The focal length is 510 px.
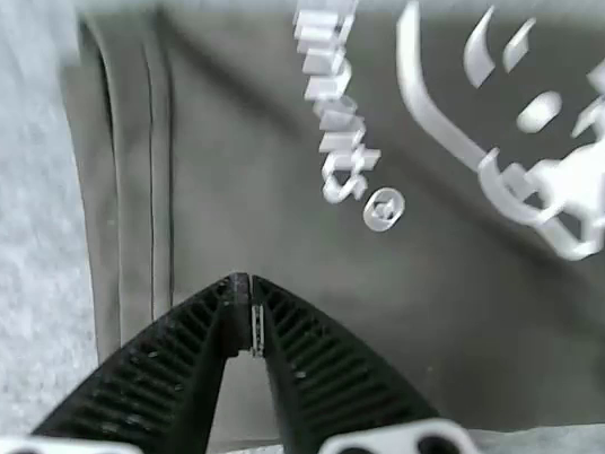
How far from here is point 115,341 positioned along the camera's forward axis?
0.177m

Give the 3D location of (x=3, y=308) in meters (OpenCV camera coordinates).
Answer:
(-0.101, 0.028, 0.170)

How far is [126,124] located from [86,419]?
0.102m

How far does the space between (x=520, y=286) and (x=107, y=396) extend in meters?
0.139

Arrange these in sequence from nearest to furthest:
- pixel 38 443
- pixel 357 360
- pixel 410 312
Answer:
pixel 38 443 < pixel 357 360 < pixel 410 312

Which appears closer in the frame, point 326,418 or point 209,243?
point 326,418

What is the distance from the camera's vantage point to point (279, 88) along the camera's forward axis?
0.163 meters

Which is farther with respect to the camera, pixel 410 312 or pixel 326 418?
pixel 410 312

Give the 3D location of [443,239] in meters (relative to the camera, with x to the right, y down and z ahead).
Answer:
(0.046, 0.004, 0.172)

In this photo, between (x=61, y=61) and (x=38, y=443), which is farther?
(x=61, y=61)

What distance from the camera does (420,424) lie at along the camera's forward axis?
0.268 ft

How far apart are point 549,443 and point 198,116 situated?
0.176 meters

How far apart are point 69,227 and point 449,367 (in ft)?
0.446

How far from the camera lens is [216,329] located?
111 millimetres

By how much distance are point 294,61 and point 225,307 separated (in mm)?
85

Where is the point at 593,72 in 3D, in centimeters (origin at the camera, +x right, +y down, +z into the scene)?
(9.4, -5.0, 17.2)

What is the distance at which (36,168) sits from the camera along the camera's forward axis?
0.160 meters

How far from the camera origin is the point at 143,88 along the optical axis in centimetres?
15.8

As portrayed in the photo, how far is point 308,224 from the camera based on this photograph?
0.554 feet

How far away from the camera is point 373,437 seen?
78 mm

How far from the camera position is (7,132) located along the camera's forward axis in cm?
15.7

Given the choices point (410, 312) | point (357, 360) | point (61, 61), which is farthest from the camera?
point (410, 312)

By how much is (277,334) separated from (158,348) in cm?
2.4
